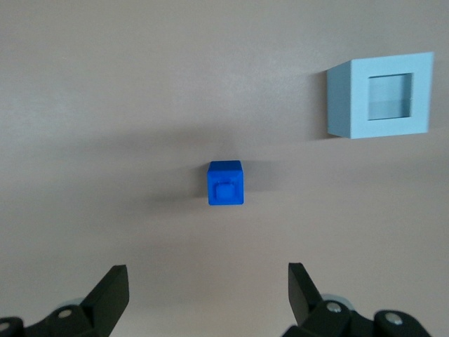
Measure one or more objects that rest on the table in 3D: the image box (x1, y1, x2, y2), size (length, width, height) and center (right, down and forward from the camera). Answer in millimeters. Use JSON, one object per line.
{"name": "blue cube", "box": [327, 52, 434, 138], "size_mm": [97, 88, 79], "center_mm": [188, -90, 343]}
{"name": "blue cube", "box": [207, 161, 244, 206], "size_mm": [46, 44, 78], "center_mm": [2, 15, 369]}

